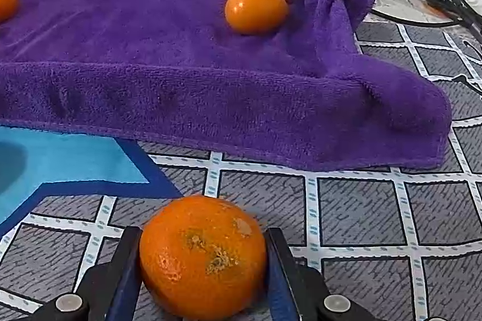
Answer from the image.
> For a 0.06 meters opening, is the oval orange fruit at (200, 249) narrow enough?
yes
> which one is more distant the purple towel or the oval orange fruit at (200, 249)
the purple towel
